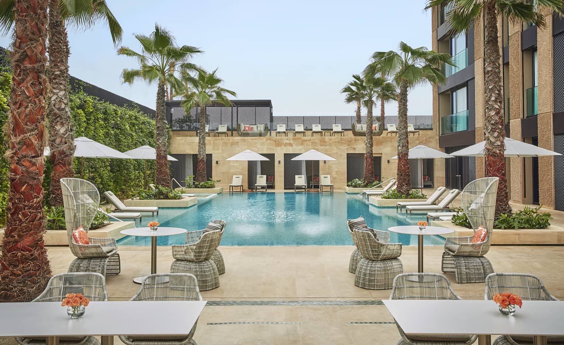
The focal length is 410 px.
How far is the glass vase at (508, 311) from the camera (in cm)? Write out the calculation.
Edges: (498, 309), (515, 309)
Real size ≈ 10.1 cm
Size in the image = 515 − 498 = 17 px
Distance = focal length × real size / size in the image = 410 × 10.1 / 17 = 243.6 cm
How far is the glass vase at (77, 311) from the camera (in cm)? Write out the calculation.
Edges: (67, 312), (85, 311)
Real size ≈ 10.7 cm
Size in the image = √((85 − 67)² + (312 − 311)²) = 18 px
Distance = focal length × real size / size in the image = 410 × 10.7 / 18 = 243.7 cm
